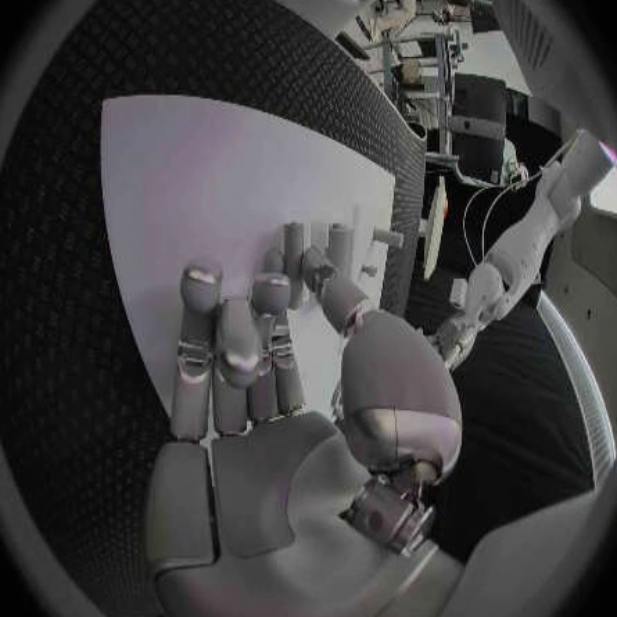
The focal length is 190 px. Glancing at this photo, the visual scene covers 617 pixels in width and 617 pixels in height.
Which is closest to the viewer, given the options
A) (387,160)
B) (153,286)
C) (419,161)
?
(153,286)

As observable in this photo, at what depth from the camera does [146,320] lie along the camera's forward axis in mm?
80

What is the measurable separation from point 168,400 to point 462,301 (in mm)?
496

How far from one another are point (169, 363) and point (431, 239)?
1373 millimetres

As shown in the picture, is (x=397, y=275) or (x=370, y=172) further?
(x=397, y=275)

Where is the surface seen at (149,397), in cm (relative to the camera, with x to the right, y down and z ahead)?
(-10.6, 4.8, 9.2)

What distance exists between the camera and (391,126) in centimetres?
24.9

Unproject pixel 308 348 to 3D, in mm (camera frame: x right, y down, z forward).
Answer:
(0, 37, 210)

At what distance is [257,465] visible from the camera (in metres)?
0.062

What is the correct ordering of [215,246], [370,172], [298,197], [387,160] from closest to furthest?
1. [215,246]
2. [298,197]
3. [370,172]
4. [387,160]

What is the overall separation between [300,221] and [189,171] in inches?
3.60

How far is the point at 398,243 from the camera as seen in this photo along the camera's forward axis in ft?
0.752

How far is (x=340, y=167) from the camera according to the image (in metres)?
0.169

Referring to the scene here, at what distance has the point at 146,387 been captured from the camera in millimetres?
89

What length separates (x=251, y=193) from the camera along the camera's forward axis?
11.1 cm

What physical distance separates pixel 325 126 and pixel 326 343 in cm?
19.8

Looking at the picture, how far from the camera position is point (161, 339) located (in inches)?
3.53

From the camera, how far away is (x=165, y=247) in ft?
0.265

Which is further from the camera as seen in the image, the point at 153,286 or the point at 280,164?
the point at 280,164

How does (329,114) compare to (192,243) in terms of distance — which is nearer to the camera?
(192,243)

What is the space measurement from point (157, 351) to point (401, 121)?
0.464 m

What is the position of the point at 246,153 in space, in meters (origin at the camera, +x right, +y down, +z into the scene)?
(-0.040, -0.079, 0.099)

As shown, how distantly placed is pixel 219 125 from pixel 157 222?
5.7cm
